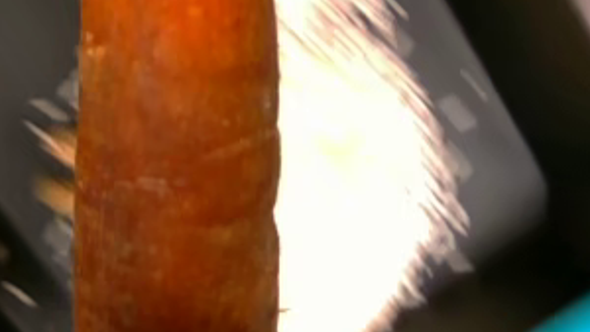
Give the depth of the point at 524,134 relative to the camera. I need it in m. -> 0.213 meters
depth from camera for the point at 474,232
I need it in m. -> 0.218 meters
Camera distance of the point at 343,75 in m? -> 0.197 meters
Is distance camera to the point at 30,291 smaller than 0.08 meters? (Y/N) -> N
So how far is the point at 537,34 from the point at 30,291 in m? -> 0.164 meters
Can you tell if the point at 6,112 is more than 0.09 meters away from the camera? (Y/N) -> Y
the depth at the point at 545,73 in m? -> 0.192 meters
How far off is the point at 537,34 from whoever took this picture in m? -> 0.186 meters
